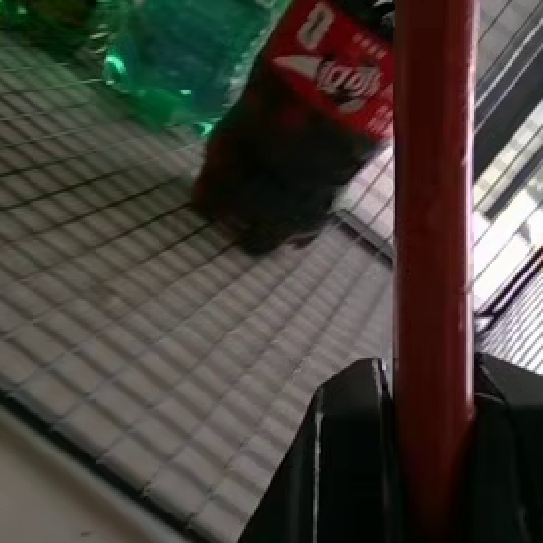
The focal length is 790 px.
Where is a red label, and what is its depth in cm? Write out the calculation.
Position in the image: (333, 60)
Endpoints: (310, 103), (370, 32)
Size in the image = sqrt((370 - 310)^2 + (103 - 32)^2) = 93 px
Physical size: about 3.2 cm
Distance from the camera = focal length * physical size / size in the image = 790 * 3.2 / 93 = 27.2 cm
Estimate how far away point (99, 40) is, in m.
0.343
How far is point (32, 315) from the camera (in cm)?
20.2
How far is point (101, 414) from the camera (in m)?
0.189
